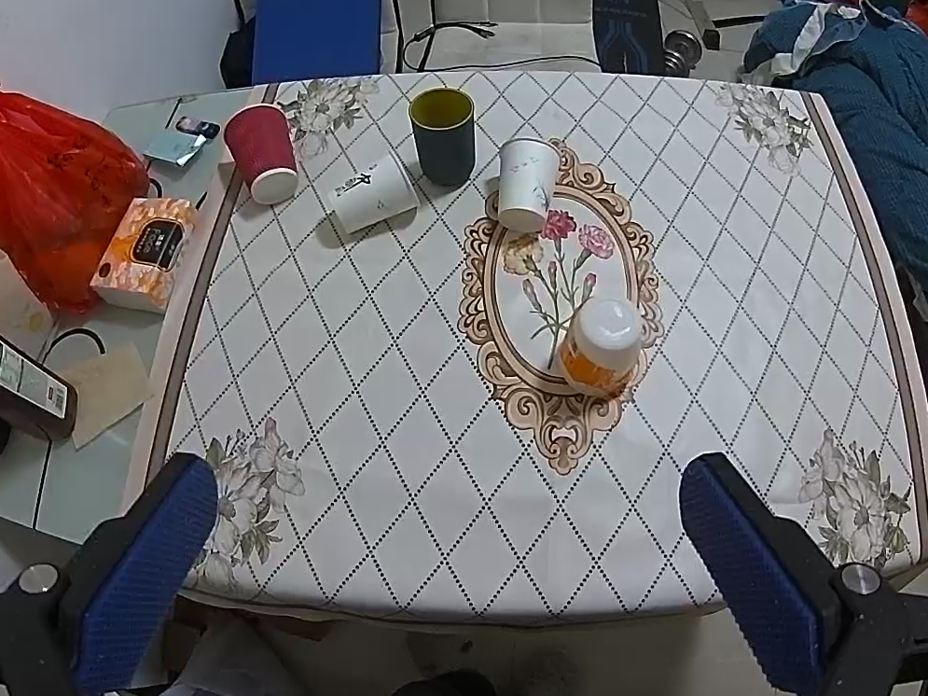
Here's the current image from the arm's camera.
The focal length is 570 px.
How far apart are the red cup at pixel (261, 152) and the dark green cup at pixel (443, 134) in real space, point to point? approx. 22.1 cm
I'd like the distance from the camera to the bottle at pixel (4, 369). approx. 43.9 cm
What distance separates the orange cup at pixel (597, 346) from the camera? approx. 46.4 cm
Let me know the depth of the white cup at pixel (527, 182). approx. 59.2 cm
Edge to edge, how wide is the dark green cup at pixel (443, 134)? approx. 6.6 cm
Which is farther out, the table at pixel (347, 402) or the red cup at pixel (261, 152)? the red cup
